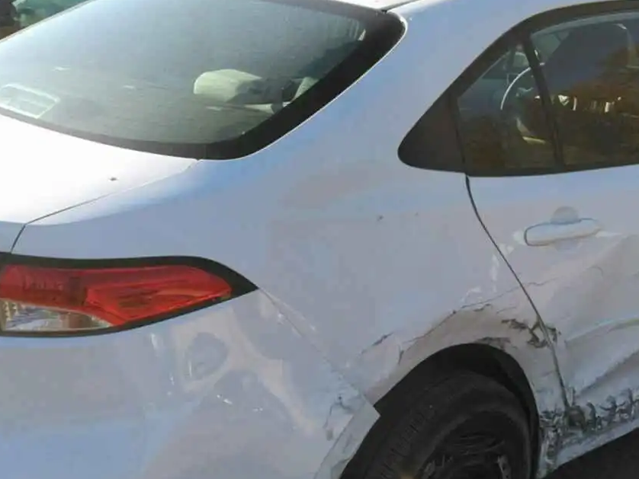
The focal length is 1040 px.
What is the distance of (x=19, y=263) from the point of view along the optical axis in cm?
206

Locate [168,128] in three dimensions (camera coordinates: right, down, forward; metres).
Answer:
(-0.35, -0.26, 2.49)

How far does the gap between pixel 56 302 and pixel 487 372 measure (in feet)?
4.06

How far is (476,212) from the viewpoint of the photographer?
2622mm

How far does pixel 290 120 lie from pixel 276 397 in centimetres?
65

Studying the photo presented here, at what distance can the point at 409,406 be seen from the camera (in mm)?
2507

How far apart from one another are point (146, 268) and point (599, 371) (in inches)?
62.2

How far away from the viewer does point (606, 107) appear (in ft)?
10.2

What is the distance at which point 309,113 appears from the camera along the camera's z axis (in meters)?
2.47

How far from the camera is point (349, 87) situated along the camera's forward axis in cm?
254

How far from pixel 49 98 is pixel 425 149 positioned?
3.28 ft

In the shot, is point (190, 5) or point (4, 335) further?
point (190, 5)

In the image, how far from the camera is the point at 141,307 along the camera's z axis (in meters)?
2.08

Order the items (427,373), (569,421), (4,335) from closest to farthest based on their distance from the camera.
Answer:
(4,335) → (427,373) → (569,421)

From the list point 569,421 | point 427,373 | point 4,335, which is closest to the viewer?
point 4,335

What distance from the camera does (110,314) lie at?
6.78ft

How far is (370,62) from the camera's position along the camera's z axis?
2.61 metres

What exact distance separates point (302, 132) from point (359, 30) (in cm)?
46

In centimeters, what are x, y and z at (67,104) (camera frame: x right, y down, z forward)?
(-64, -34, 272)

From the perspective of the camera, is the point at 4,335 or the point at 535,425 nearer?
the point at 4,335

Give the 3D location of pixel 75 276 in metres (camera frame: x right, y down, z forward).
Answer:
(-0.47, 0.07, 2.05)

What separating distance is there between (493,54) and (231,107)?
76 cm
